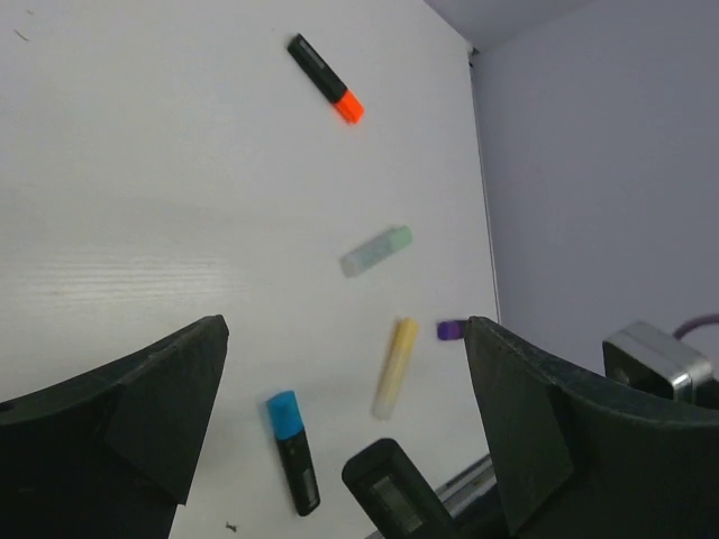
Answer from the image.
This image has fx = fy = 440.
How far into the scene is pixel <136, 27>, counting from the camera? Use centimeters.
Estimated at 31.5 centimeters.
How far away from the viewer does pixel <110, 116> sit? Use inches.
Approximately 11.6 inches.
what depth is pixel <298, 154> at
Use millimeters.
425 millimeters, roughly.
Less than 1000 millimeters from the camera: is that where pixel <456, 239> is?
yep
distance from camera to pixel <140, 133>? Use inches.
It's roughly 12.2 inches from the lens.
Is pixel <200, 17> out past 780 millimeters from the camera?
nope
